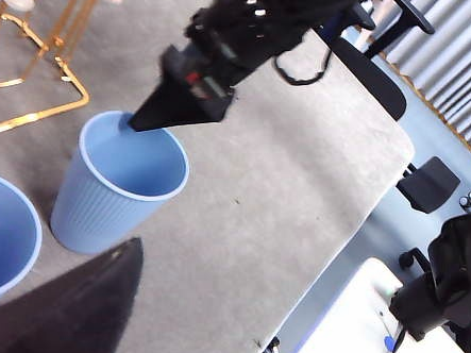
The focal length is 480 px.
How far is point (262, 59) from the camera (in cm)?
34.8
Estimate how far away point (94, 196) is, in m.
0.350
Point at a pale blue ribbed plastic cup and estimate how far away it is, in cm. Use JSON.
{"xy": [123, 171], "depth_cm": 41.4}
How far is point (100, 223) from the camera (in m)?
0.374
